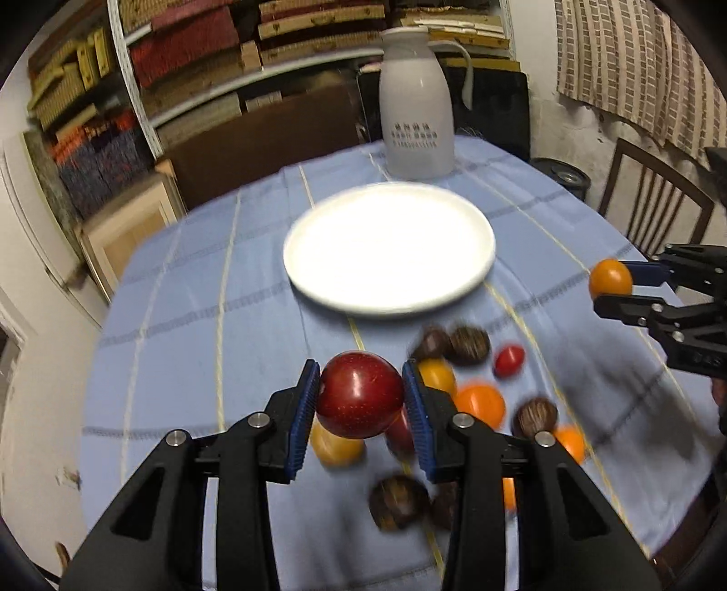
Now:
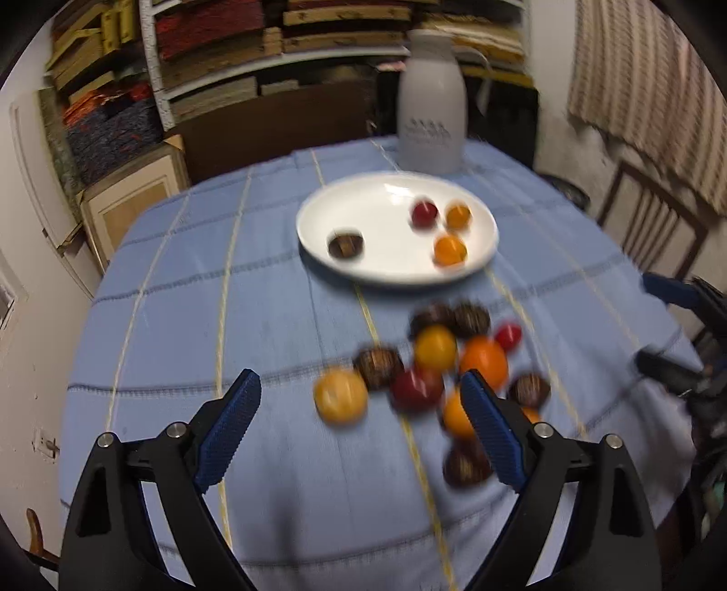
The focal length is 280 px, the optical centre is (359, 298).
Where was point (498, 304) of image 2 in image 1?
[499, 322]
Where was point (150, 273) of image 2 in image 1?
[149, 313]
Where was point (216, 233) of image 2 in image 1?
[209, 266]
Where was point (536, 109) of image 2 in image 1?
[526, 93]
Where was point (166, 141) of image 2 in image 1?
[157, 169]
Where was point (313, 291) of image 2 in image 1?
[305, 325]
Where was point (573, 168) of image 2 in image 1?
[570, 150]
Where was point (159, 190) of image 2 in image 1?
[156, 218]
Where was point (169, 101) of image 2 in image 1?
[155, 128]
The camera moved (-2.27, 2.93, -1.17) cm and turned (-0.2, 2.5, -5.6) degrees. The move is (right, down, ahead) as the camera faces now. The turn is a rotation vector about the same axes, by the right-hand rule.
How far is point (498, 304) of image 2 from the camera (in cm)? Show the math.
Match in image 1: (499, 322)
Lens distortion: too large to triangulate
Depth ≈ 27.7 cm
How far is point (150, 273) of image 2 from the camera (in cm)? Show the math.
Match in image 1: (149, 313)
Lens distortion: too large to triangulate
Depth ≈ 35.8 cm
